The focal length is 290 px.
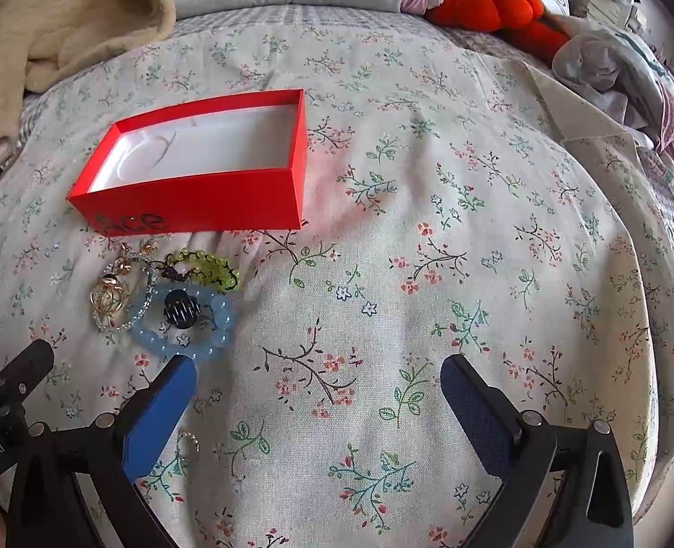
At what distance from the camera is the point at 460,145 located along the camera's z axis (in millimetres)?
252

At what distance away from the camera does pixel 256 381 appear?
0.145 meters

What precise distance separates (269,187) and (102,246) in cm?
16.5

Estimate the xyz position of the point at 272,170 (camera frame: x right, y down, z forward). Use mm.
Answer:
(-34, -55, 145)

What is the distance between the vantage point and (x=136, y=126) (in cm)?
19.0

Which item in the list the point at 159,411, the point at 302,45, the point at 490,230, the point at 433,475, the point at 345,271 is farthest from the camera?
the point at 302,45

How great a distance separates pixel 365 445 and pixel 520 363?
0.115 metres

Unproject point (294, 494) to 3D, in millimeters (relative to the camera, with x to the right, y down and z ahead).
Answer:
(-20, 111, 114)

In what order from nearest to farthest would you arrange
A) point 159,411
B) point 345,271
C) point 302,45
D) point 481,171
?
1. point 159,411
2. point 345,271
3. point 481,171
4. point 302,45

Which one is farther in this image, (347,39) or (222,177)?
(347,39)

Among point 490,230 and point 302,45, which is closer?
point 490,230

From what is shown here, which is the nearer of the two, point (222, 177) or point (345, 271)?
point (222, 177)

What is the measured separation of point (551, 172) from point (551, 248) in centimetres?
11.5

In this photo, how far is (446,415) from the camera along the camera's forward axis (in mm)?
141

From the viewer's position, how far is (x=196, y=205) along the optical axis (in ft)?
0.549

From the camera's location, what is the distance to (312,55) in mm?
335

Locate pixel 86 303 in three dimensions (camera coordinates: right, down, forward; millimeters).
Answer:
(-194, 23, 163)

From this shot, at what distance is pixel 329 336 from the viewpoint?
162 mm

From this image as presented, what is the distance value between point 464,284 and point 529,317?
60 millimetres

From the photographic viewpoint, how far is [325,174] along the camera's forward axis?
0.222 meters

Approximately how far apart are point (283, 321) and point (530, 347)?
6.64 inches

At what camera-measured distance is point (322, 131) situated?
0.803 feet

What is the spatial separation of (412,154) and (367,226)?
0.327 feet
